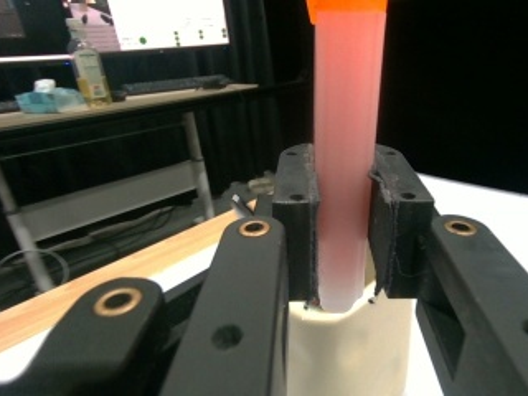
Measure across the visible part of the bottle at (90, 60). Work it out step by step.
True span ≈ 7.3 cm
Opposite edges: (74, 65), (99, 58)
Apparent span = √((99 − 74)² + (65 − 58)²) = 26 px
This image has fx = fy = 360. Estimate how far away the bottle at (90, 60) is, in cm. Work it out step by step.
Distance = focal length × true span / apparent span = 360 × 7.3 / 26 = 101.1 cm
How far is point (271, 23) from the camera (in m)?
1.481
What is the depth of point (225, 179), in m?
2.286
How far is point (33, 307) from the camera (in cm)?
35.9
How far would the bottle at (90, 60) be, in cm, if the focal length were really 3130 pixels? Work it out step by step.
Distance = focal length × true span / apparent span = 3130 × 7.3 / 26 = 878.8 cm
